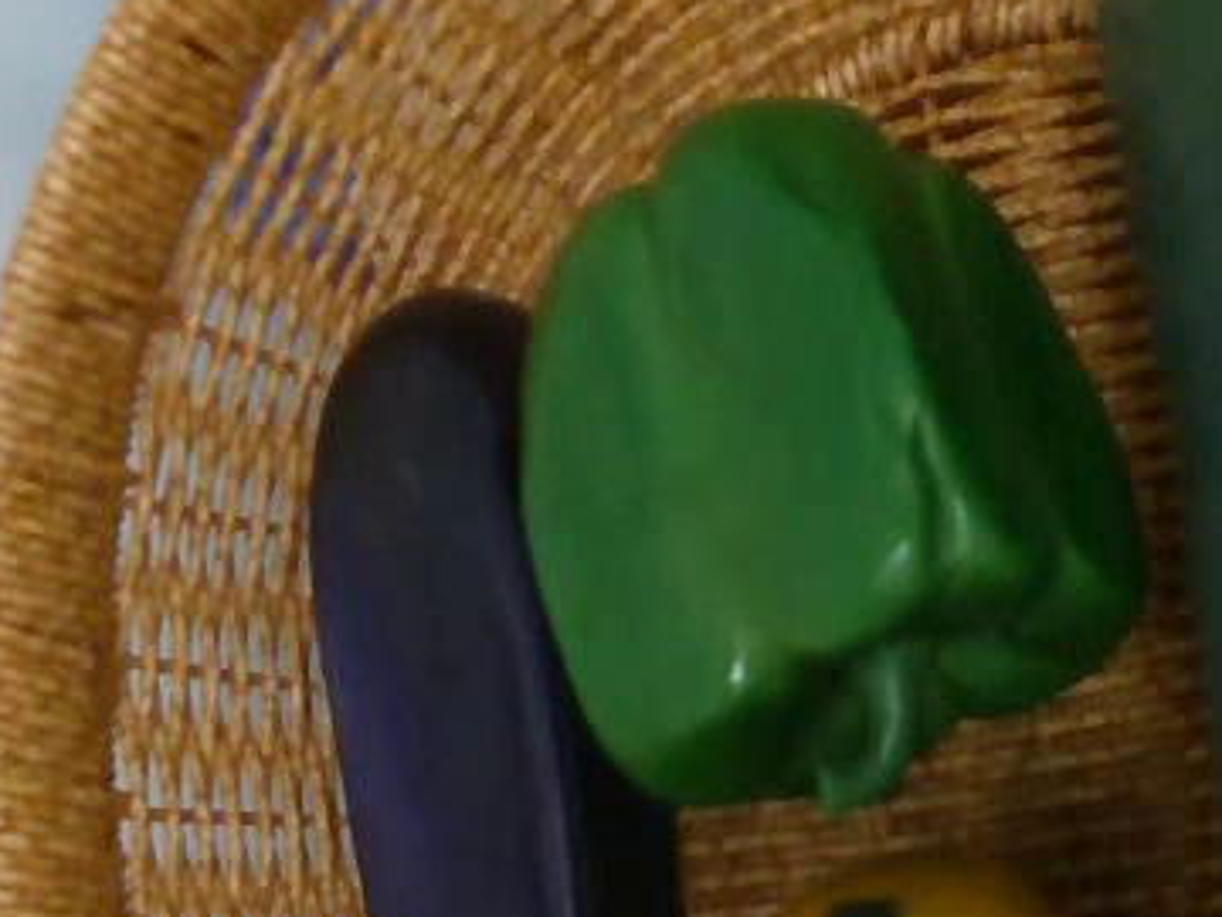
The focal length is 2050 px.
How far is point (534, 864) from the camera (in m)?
0.271
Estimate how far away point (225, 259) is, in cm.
29.1
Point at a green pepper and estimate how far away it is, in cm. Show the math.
Location: (816, 446)
Edge pixels: (640, 183), (943, 738)
Size in the image = sqrt((943 - 640)**2 + (738 - 183)**2) = 632 px
Actual size ~ 7.7 cm
Depth = focal length * actual size / size in the image = 2050 * 7.7 / 632 = 25.0 cm
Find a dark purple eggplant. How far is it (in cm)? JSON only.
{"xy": [456, 789], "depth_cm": 27.4}
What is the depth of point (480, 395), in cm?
27.2
